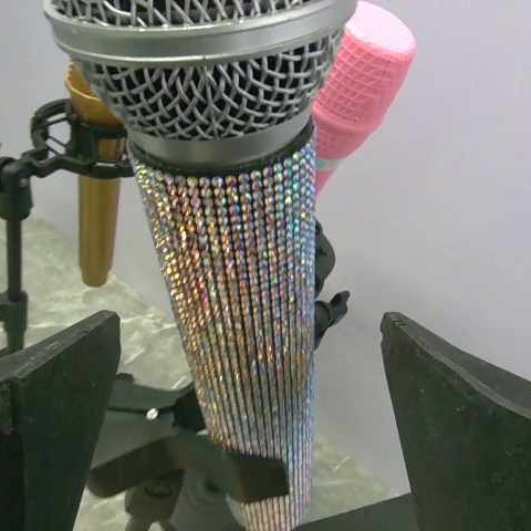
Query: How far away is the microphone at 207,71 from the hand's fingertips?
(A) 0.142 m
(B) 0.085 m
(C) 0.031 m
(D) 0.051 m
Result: (B)
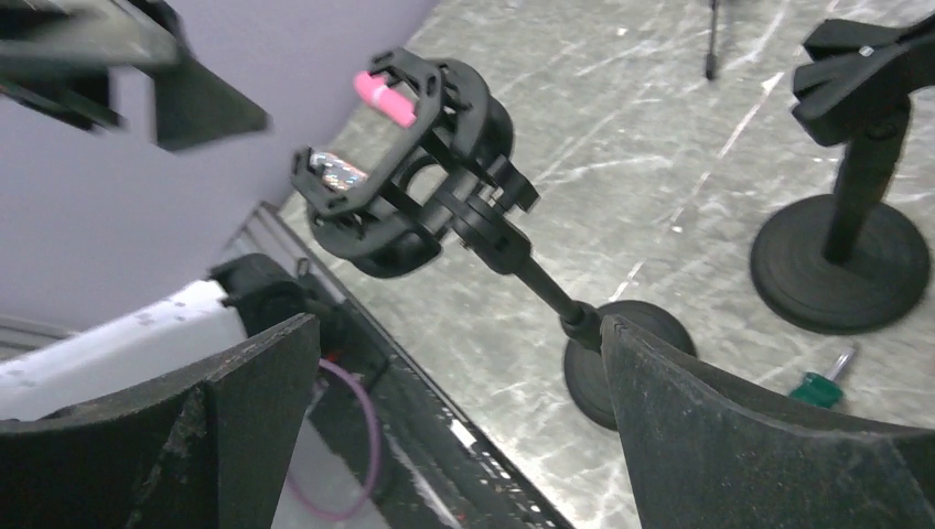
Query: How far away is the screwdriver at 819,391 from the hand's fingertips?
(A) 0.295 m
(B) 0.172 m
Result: (A)
